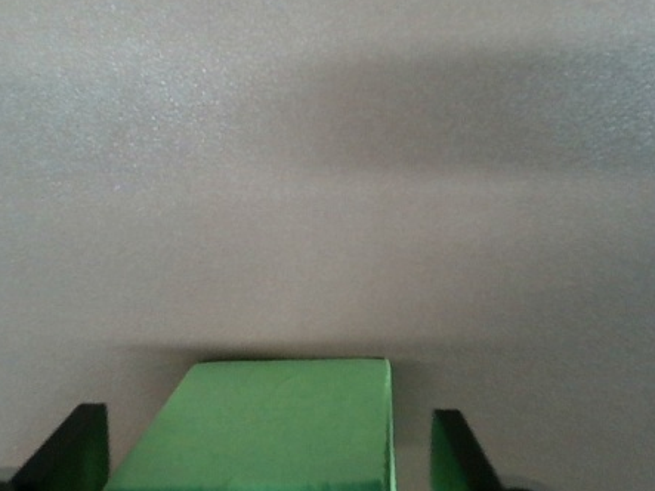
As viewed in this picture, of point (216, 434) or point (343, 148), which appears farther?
point (343, 148)

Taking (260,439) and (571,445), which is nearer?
(260,439)

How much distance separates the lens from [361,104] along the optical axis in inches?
6.12

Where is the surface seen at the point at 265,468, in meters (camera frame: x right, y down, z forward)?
(-0.013, 0.047, 0.123)

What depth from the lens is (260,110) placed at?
0.16m

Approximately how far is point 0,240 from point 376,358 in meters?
0.12

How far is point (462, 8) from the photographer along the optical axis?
0.15 meters

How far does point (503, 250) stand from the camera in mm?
163

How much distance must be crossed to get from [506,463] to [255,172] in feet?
0.38

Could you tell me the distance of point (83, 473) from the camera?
0.14 meters

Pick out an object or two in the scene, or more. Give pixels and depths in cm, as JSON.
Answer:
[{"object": "green block", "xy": [258, 462], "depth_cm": 12.5}]

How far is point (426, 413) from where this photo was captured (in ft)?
0.58

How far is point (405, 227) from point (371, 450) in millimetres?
63

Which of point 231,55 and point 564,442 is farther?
point 564,442

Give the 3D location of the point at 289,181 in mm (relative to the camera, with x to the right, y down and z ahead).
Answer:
(-11, -18, 162)

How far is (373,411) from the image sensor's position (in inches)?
5.62

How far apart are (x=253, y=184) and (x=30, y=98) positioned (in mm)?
69

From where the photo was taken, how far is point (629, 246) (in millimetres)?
161
